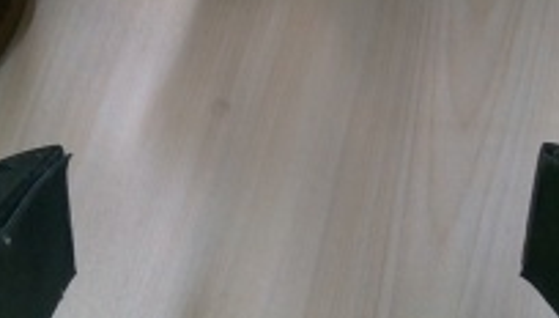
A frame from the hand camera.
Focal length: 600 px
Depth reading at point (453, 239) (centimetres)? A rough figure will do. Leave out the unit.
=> 20
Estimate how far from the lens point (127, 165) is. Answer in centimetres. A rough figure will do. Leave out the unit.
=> 19
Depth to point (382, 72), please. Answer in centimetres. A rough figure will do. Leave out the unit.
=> 21
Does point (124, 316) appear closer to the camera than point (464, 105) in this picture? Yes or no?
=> yes
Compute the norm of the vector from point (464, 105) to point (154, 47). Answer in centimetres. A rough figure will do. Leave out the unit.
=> 11
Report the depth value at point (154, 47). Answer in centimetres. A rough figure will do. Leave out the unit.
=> 20
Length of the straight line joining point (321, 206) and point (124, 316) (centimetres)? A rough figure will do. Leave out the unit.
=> 7
